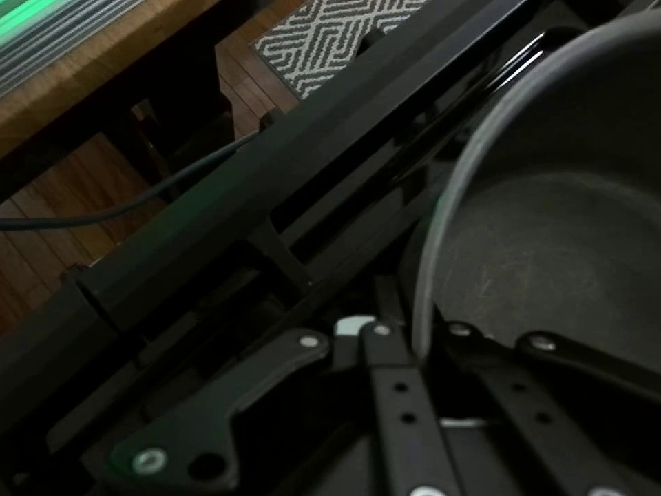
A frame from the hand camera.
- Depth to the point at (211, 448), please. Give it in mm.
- About 87 mm.
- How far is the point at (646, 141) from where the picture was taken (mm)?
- Around 190 mm.
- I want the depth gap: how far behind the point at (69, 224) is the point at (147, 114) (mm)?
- 155 mm farther.
